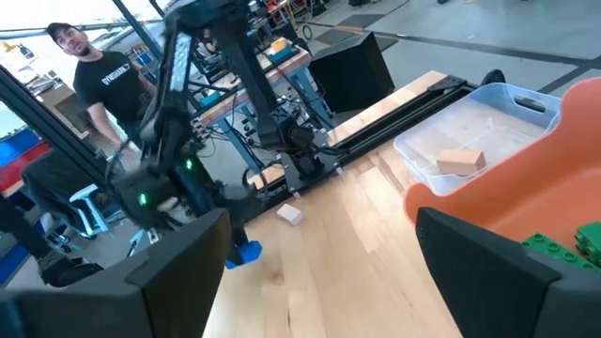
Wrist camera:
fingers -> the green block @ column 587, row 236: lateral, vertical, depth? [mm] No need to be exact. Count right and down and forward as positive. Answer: 268, 110, 154
